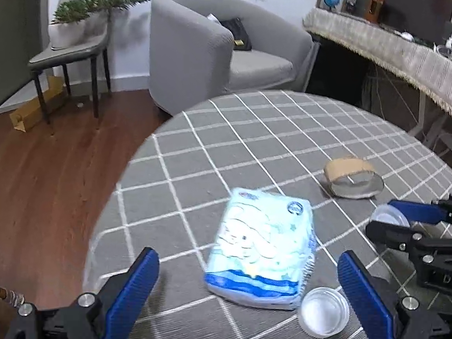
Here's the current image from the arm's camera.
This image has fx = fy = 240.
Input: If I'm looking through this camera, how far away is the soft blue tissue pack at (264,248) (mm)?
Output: Close to 138 mm.
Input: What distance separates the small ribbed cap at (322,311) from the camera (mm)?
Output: It's roughly 122 mm from the lens.
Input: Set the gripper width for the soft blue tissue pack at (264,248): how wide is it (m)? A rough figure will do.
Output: Best guess: 0.06 m.
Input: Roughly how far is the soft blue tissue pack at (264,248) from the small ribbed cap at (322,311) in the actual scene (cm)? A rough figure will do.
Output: About 5 cm.
